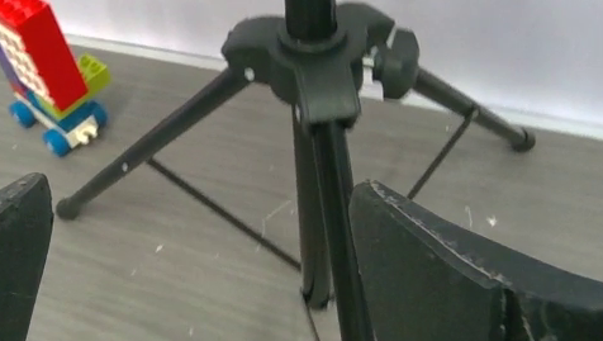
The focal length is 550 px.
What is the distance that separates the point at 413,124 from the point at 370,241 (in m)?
0.385

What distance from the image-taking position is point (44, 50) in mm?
395

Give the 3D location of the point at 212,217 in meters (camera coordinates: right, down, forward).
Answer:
(-0.075, 0.039, 0.454)

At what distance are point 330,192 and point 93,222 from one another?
30.3 centimetres

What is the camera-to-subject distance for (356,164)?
0.485m

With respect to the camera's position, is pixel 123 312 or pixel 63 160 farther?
pixel 63 160

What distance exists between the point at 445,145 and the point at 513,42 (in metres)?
0.101

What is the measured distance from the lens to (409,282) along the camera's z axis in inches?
4.47

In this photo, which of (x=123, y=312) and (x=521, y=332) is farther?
(x=123, y=312)

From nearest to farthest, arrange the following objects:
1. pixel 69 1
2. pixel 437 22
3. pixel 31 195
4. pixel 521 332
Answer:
pixel 521 332
pixel 31 195
pixel 437 22
pixel 69 1

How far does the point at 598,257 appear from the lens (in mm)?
429

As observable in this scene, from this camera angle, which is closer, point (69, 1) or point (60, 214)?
point (60, 214)

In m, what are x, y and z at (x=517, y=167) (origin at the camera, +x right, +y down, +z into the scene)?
(0.172, -0.003, 0.479)

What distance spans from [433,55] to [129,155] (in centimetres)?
30.4

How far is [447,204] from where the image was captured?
1.504 ft

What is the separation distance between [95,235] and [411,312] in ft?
1.258

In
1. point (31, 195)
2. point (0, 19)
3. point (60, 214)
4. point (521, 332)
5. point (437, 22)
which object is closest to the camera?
point (521, 332)

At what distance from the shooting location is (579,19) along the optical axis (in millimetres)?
451

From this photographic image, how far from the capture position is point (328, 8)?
0.196m

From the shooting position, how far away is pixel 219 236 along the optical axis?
442 millimetres

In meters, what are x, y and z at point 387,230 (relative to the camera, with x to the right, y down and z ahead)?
(0.018, 0.013, 0.126)

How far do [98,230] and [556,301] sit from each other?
0.425 m

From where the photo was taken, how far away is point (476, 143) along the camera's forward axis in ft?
1.624
